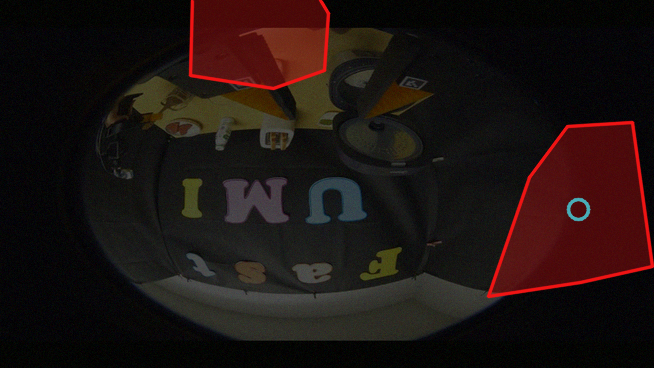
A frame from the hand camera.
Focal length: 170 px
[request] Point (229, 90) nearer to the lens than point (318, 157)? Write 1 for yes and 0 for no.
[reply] 1
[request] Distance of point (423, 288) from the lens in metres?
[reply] 0.960 m
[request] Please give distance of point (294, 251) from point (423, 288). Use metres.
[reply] 1.236 m
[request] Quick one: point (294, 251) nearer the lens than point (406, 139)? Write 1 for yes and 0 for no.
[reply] 0
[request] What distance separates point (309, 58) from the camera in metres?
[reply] 0.328 m
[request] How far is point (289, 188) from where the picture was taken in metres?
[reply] 0.855 m
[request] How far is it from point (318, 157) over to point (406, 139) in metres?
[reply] 0.593 m
